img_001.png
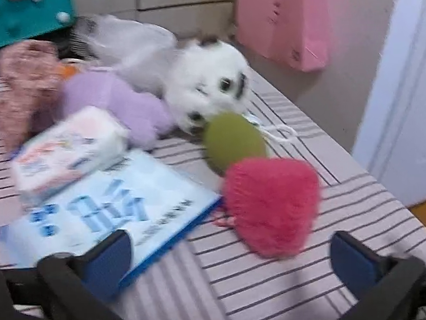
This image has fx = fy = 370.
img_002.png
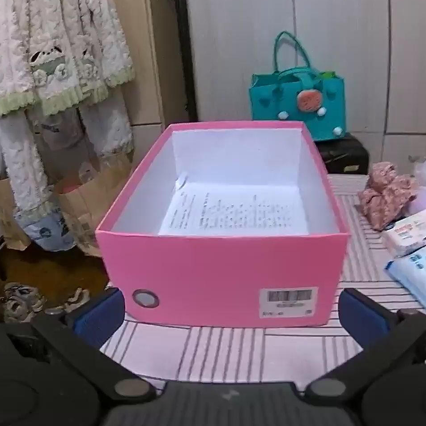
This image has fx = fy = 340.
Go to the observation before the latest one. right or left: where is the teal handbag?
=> left
